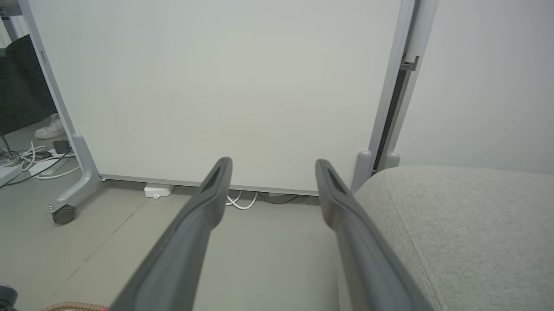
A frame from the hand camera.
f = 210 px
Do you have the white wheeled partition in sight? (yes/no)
yes
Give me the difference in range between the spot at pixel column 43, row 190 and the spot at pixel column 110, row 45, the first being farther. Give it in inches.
10.5 in
